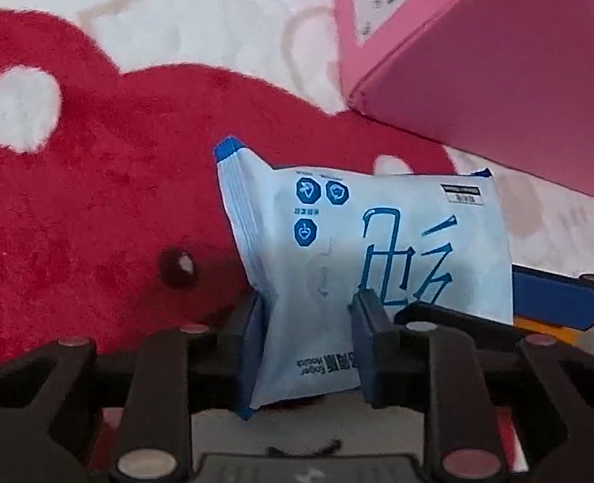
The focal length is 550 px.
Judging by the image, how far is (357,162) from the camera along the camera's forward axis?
0.747ft

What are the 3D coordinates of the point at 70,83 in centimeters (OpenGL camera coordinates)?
(-7.8, 5.3, -17.4)

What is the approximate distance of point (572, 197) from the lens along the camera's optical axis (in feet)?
1.010

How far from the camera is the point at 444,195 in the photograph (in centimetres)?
17.7

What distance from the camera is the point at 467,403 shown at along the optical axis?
7.7 centimetres

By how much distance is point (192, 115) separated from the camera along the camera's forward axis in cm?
19.4

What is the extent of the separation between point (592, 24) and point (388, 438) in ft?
0.549

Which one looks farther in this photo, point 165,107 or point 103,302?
point 165,107

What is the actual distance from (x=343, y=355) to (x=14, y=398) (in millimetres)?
100

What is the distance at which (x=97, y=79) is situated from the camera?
0.180 meters

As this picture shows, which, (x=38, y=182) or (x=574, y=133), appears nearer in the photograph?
(x=38, y=182)

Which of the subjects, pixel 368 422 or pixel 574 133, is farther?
pixel 574 133

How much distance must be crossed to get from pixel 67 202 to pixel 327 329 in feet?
0.287

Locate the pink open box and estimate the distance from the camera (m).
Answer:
[515,13], 0.170 m

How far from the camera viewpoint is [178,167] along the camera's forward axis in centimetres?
18.4

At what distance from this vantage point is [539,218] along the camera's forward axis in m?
0.285

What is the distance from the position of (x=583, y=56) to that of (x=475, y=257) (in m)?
0.093

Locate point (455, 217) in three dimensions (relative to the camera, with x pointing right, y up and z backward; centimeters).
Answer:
(5.2, 0.7, -17.8)
